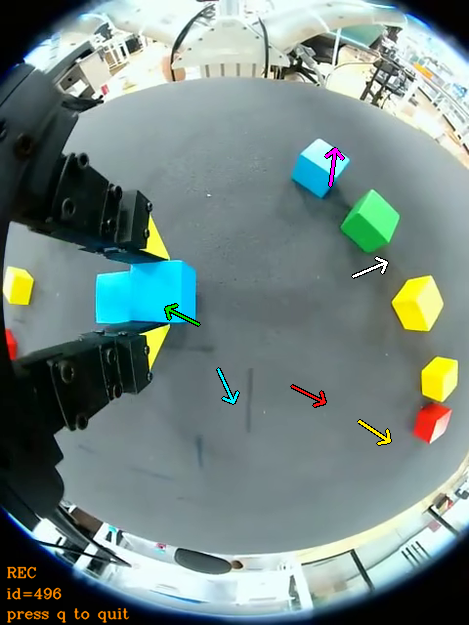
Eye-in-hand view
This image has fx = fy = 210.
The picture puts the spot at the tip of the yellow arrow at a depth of 0.123 m.
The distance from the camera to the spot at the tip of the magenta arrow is 0.111 m.
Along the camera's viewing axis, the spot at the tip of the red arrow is 0.128 m out.
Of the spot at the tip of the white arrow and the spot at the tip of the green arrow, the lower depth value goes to the spot at the tip of the green arrow.
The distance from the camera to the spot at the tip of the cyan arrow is 0.128 m.
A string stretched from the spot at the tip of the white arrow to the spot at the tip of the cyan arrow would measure 0.159 m.
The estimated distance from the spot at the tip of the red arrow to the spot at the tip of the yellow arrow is 0.104 m.
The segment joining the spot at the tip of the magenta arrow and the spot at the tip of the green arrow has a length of 0.156 m.
